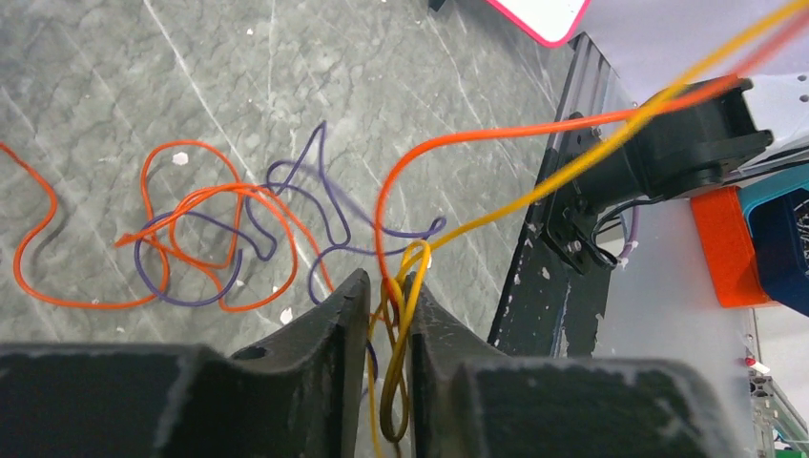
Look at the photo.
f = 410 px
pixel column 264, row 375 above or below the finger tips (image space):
below
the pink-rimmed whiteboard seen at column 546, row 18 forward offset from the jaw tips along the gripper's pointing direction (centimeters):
32.6
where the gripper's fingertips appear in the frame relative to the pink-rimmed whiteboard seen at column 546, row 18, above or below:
below
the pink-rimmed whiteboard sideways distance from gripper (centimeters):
13.9 to the right
